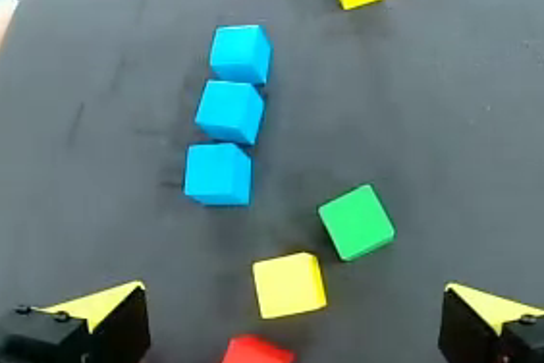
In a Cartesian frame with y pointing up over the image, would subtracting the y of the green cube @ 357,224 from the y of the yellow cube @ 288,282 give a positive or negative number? negative
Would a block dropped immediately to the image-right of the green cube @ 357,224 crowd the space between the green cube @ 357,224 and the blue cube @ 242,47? no
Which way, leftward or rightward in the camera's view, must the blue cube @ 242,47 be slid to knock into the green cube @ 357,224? rightward
